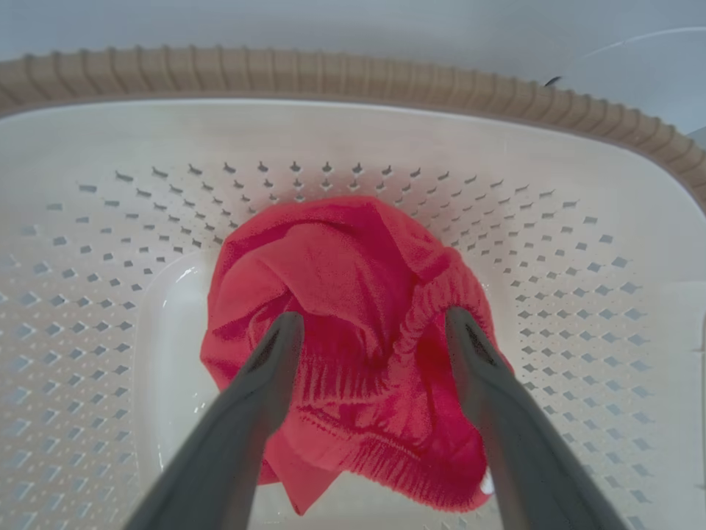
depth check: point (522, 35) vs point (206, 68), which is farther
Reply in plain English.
It would be point (522, 35).

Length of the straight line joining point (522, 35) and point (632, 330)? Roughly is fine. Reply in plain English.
About 139 mm apart.

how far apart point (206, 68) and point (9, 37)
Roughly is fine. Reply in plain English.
I'd say 101 mm.

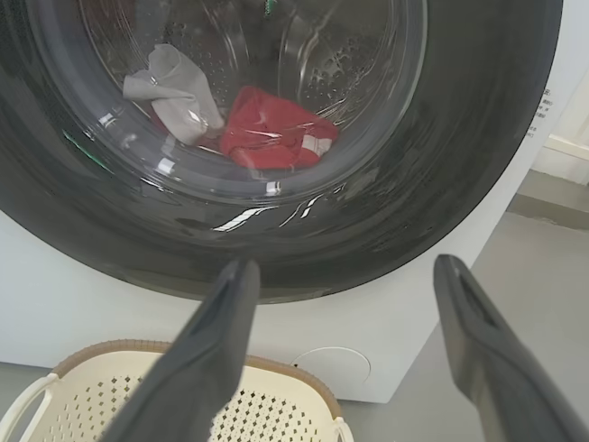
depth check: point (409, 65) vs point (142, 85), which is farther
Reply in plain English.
It would be point (142, 85).

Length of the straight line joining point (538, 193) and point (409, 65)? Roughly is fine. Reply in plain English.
About 1267 mm apart.

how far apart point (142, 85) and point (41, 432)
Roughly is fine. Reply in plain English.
I'd say 349 mm.

